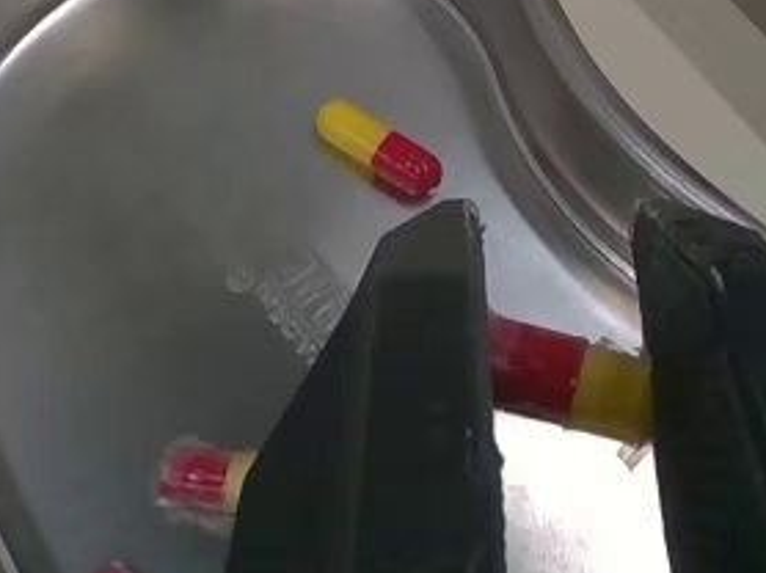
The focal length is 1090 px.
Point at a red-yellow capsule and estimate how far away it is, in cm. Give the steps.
Position in the image: (392, 158)
Endpoints: (321, 112), (436, 188)
Span in the image = sqrt((436 - 321)^2 + (188 - 112)^2) = 138 px
Actual span: about 2.3 cm
Distance from the camera = focal length * actual span / span in the image = 1090 * 2.3 / 138 = 18.2 cm
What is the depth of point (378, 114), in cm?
18.1
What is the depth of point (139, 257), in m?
0.167
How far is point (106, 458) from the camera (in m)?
0.150
